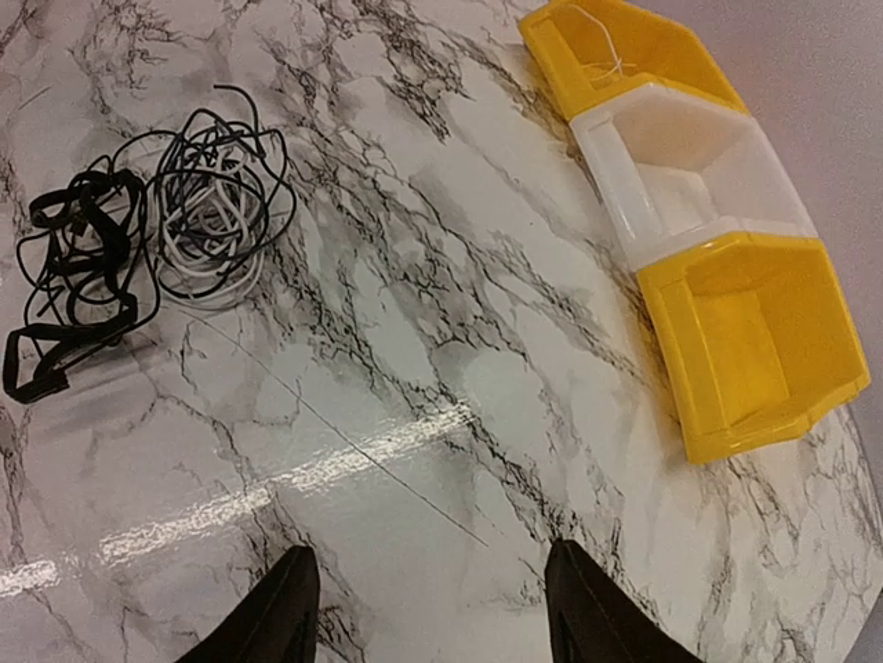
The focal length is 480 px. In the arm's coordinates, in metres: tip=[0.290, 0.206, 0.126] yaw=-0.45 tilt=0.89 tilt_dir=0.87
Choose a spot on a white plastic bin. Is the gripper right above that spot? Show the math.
White plastic bin: at (687, 171)
Spot straight below the gripper: (356, 541)
Offset right in the image ≈ 0.277 m
Offset up in the image ≈ 0.284 m
Image right, in the arm's axes = (cos(yaw), sin(yaw)) = (cos(-0.45), sin(-0.45)) = (0.900, -0.435)
Image up, in the arm's axes = (-sin(yaw), cos(yaw)) = (0.435, 0.900)
Move = offset right * image right + offset up * image up = 0.277 * (0.900, -0.435) + 0.284 * (0.435, 0.900) = (0.373, 0.135) m
Goal = tip + move = (0.290, 0.206) + (0.373, 0.135) = (0.663, 0.341) m
Distance to move = sqrt(0.373^2 + 0.135^2) = 0.397 m
Lined up (within 0.02 m)? 0.397 >= 0.02, so no
